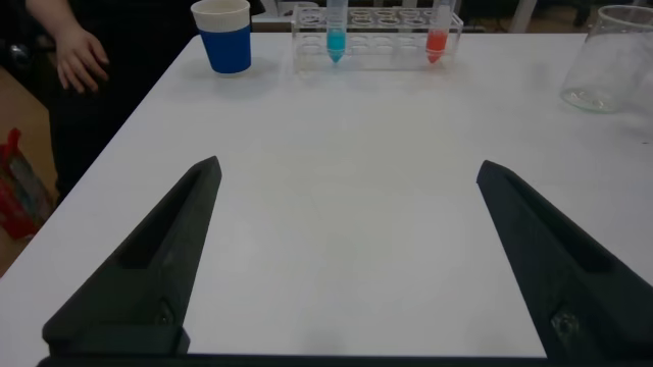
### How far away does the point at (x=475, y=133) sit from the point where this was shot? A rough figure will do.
15 inches

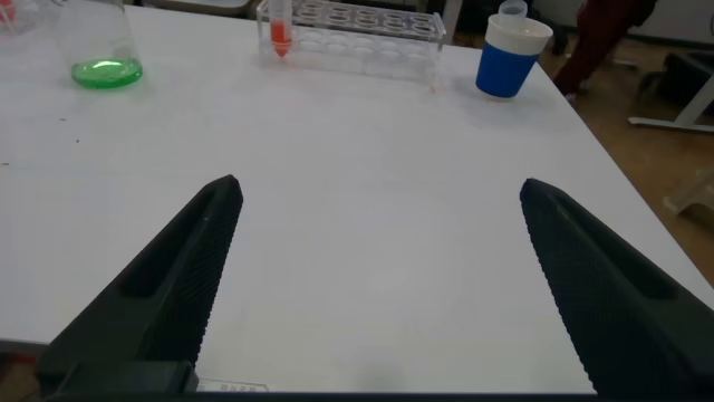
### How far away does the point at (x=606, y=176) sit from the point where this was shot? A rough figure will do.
16 inches

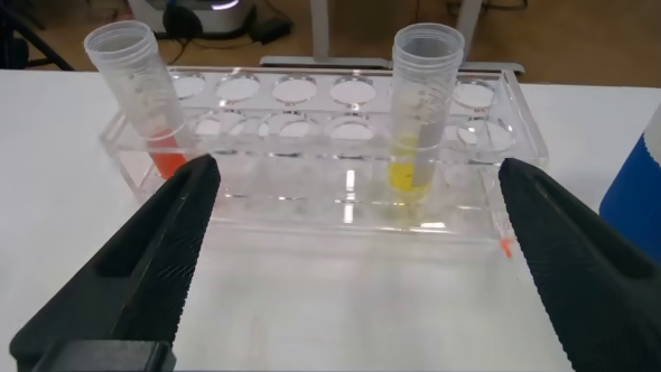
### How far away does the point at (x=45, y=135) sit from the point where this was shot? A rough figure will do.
12 inches

